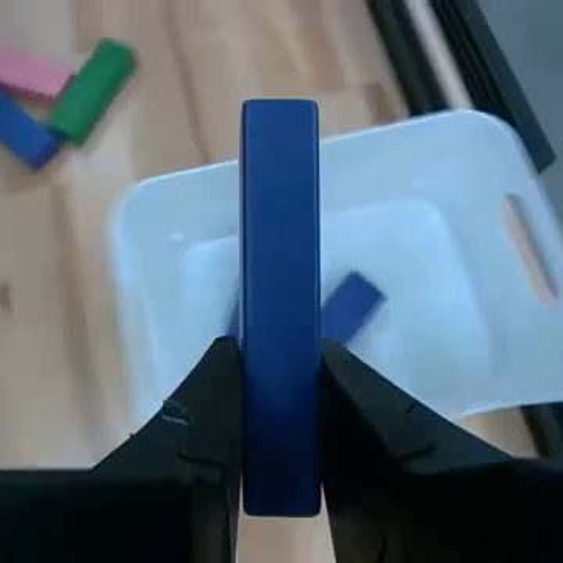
distance from camera to the white bin @ (426, 172):
280 mm
gripper opening for the dark blue block @ (280, 297):
14 mm
the white bin @ (426, 172) distance from the dark blue block @ (280, 297):
222 mm
the dark blue block @ (280, 297) camera distance:
91 mm
true length of the dark blue block @ (280, 297):
74 mm
